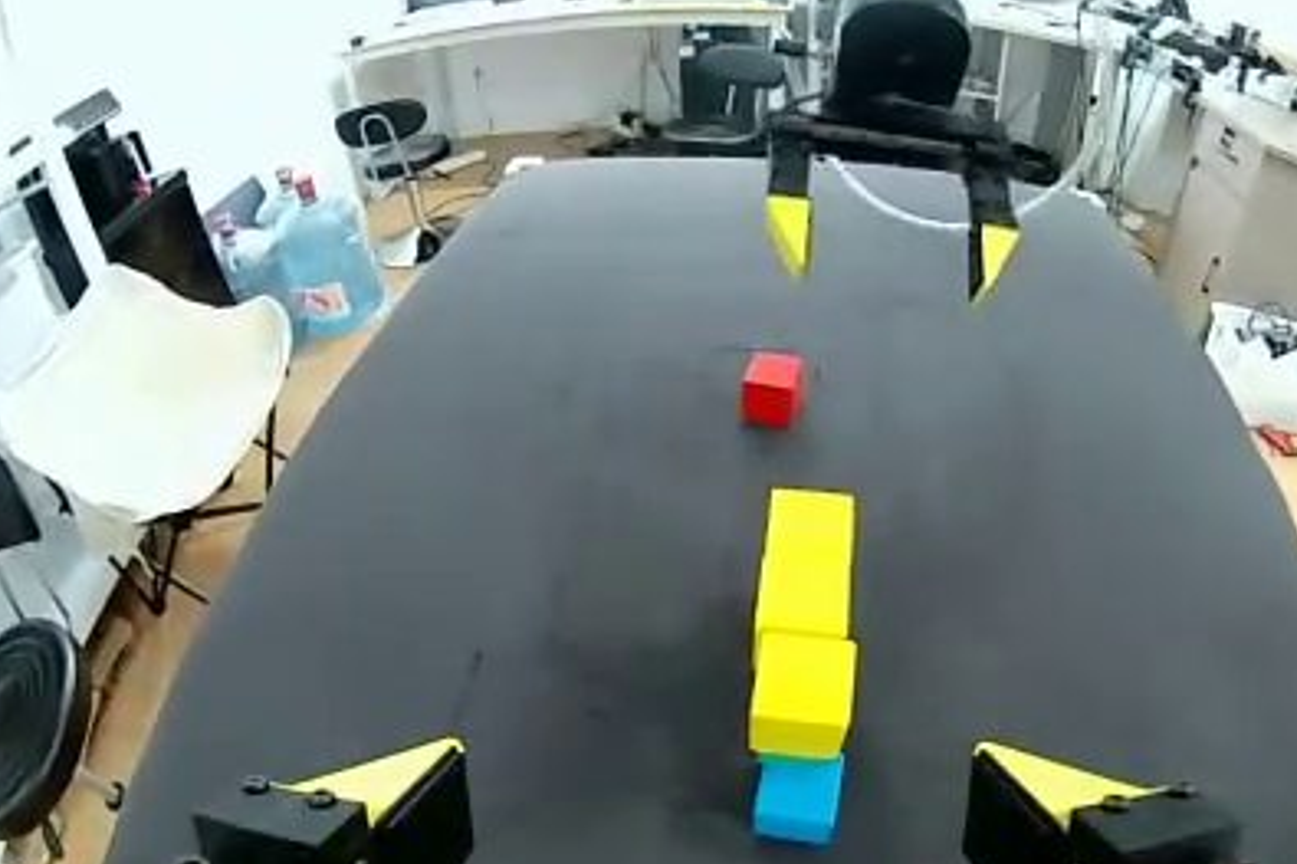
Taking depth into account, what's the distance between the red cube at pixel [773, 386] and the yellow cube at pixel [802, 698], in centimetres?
roughly 22.8 cm
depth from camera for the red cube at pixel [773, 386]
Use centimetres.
roughly 39.5 cm
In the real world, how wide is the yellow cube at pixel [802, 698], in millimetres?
roughly 31 mm
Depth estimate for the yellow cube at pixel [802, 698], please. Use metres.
roughly 0.205 m
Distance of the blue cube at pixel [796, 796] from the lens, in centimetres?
roughly 23.8 cm
